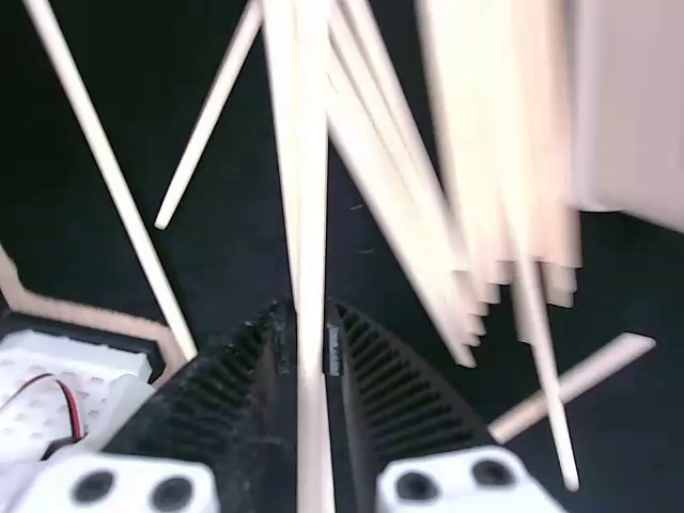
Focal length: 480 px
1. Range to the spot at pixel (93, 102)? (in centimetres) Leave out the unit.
17
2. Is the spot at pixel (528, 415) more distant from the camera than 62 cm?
No.
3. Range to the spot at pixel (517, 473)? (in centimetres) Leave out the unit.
8
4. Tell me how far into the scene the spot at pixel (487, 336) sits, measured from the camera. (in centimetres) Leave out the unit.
23
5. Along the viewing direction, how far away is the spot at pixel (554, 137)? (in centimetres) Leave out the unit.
20
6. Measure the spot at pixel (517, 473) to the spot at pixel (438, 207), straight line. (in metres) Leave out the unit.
0.14
